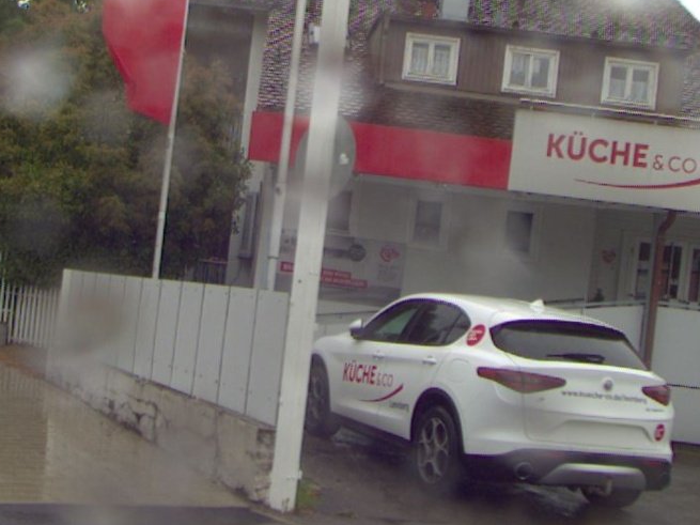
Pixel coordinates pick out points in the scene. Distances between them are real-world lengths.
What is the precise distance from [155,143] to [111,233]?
1.45 meters

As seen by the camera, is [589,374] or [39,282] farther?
[39,282]

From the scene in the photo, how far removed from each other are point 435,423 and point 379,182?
5.86m

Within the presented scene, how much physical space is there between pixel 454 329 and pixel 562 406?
1.33 metres

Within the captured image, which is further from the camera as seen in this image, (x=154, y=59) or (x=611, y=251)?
(x=611, y=251)

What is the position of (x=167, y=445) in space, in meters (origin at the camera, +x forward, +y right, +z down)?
(8.85, -1.57, 1.50)

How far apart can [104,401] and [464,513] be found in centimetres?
407

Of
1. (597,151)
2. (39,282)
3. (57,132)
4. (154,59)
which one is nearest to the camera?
(154,59)

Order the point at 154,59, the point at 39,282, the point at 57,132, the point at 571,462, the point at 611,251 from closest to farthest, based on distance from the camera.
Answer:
the point at 571,462, the point at 154,59, the point at 57,132, the point at 39,282, the point at 611,251

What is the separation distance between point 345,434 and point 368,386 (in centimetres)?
182

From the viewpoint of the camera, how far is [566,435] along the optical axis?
27.0 feet

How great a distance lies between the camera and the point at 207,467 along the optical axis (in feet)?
26.4

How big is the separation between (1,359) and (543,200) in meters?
7.86

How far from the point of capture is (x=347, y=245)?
16791 millimetres

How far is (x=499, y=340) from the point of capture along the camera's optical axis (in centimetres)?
851

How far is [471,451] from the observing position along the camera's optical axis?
329 inches

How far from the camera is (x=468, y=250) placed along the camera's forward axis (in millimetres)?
16999

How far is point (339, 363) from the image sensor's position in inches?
430

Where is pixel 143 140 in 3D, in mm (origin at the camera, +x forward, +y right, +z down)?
(16588, -3305, -1871)

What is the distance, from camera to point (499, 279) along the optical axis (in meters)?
17.0

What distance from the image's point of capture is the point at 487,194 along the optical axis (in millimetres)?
14403

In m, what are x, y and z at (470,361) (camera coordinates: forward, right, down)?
(8.67, 0.95, 0.77)
